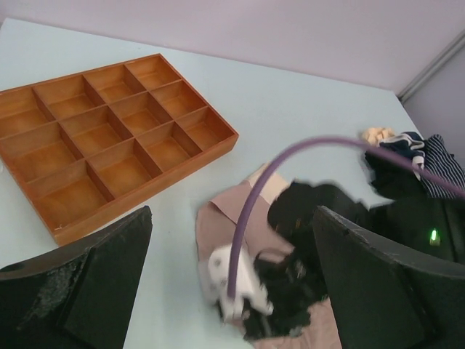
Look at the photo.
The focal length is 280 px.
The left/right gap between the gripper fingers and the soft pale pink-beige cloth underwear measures 1 inch left.
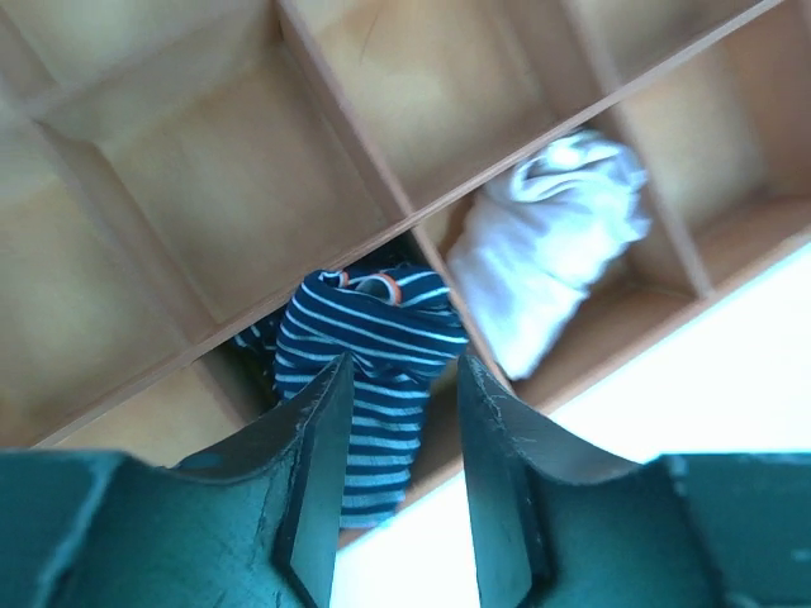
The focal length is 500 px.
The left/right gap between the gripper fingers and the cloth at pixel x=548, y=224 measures 2 inches right.
